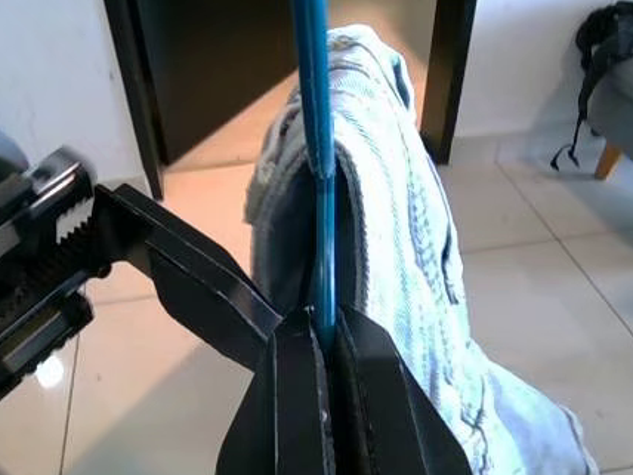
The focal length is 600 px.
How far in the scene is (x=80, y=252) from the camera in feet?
0.56

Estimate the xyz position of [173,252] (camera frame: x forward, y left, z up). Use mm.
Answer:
(160, 38, -4)

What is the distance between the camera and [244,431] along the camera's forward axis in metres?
0.07

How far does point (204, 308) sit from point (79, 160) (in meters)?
0.06

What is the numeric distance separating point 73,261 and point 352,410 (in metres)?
0.12

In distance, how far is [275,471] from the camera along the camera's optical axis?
65 mm

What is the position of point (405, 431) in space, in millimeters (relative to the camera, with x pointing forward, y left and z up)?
(75, -11, -24)

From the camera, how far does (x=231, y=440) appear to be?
74mm

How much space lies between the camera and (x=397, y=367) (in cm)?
8.3

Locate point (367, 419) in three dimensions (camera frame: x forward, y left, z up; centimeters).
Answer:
(7.4, -0.6, -2.2)

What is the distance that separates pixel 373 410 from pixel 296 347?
0.01 m

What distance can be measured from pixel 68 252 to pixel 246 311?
6.1cm

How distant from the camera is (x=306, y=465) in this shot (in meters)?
0.07

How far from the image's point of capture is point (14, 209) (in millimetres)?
150

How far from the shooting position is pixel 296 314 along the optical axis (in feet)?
0.29

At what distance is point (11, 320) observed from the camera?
0.15 meters

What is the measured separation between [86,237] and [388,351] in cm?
11.5
